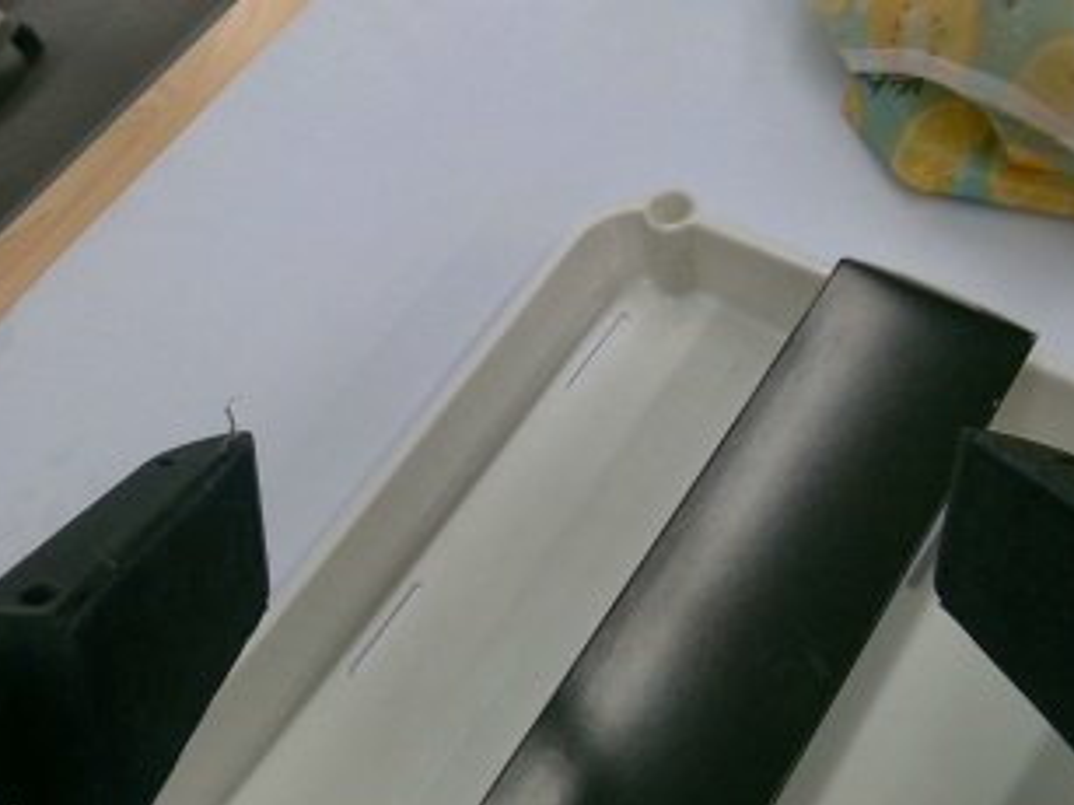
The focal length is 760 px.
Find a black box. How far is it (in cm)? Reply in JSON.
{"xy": [753, 561], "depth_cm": 17.0}
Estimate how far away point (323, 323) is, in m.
0.300
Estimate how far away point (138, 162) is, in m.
0.382
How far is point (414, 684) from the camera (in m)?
0.231
